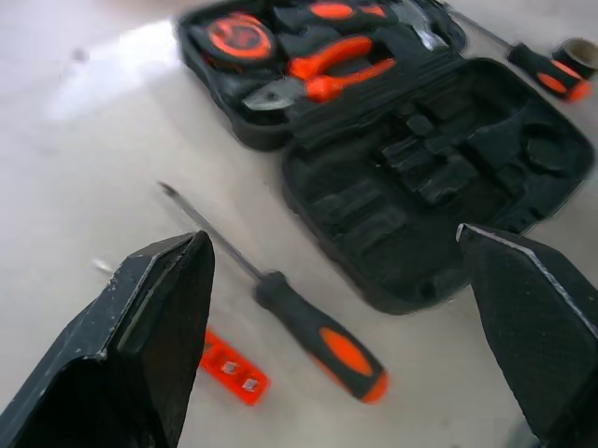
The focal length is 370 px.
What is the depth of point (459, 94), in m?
0.32
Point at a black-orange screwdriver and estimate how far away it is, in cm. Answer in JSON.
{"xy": [327, 341], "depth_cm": 20.7}
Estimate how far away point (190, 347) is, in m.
0.08
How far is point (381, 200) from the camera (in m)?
0.25
